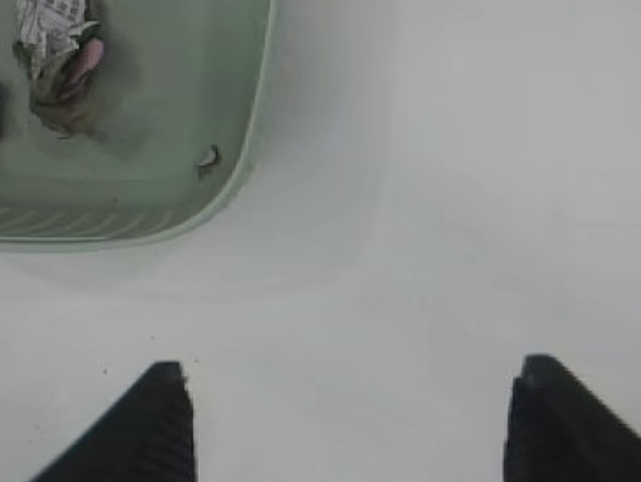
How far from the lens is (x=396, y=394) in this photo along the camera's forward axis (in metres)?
0.330

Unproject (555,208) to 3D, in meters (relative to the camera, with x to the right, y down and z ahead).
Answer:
(0.091, -0.013, 0.331)

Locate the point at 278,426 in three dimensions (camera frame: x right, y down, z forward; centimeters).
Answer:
(-1.6, 7.0, 33.0)

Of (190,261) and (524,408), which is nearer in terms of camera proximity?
(524,408)

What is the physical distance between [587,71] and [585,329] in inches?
3.96

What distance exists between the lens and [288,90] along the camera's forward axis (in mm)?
335

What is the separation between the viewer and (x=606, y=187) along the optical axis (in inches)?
13.02

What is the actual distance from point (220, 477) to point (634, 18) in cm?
23.8

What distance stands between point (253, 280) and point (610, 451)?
0.816 ft

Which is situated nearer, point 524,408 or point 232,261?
point 524,408

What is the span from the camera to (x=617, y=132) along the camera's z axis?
1.087 ft

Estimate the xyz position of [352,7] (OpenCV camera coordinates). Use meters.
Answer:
(0.012, -0.092, 0.336)

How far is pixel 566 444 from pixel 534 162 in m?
0.252

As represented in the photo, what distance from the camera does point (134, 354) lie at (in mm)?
332

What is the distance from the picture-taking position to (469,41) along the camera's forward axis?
334 mm

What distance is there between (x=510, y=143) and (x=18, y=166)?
18.9 cm

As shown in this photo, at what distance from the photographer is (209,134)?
33.3 cm

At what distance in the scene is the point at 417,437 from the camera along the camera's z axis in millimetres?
329

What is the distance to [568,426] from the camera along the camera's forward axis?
0.311 feet

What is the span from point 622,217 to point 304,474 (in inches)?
6.15
